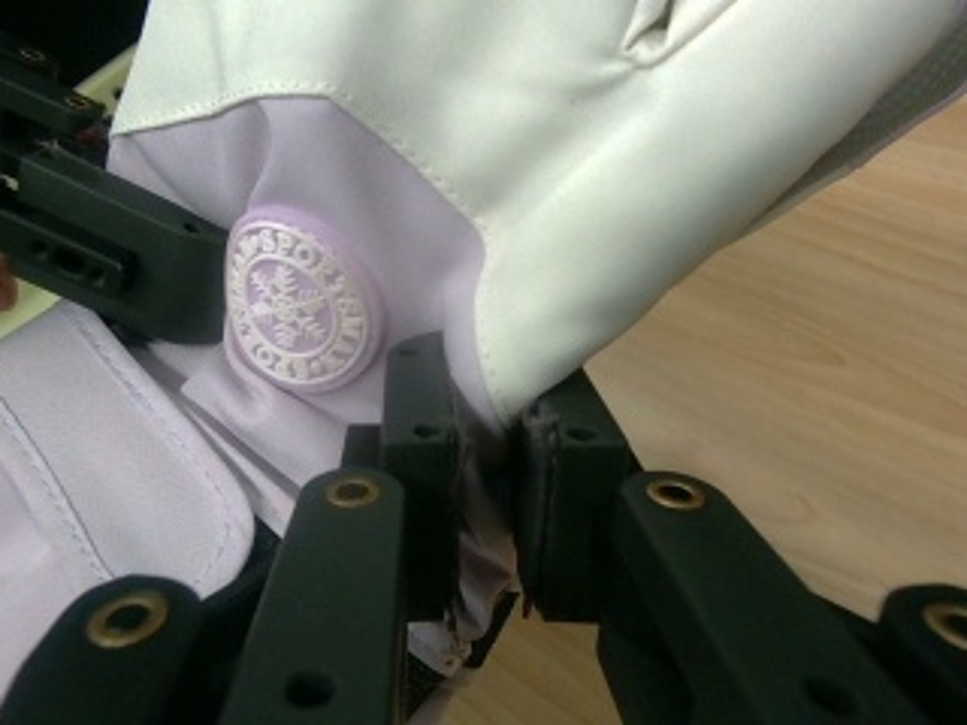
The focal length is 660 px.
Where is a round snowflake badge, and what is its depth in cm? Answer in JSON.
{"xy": [300, 306], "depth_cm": 9.9}
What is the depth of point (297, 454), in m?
0.108
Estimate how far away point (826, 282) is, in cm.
27.0
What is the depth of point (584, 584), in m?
0.083
